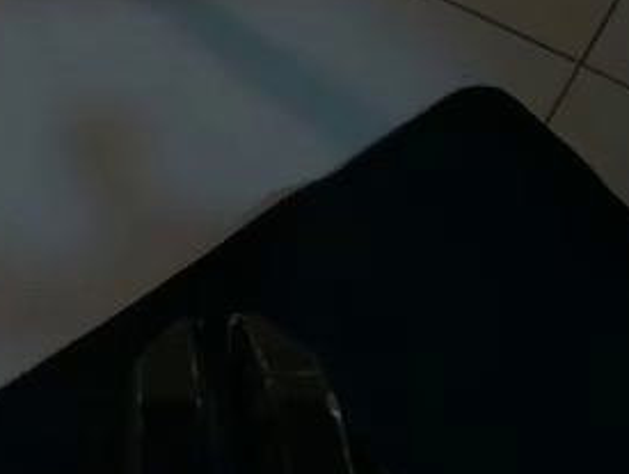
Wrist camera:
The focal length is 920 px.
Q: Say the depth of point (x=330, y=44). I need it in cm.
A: 84.7
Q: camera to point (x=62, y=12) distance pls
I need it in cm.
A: 81.9
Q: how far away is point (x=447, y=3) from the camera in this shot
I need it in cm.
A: 87.9
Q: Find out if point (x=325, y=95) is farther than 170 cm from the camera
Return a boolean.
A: False
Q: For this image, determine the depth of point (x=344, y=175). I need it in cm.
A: 79.7
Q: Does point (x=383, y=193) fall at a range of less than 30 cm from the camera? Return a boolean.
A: False
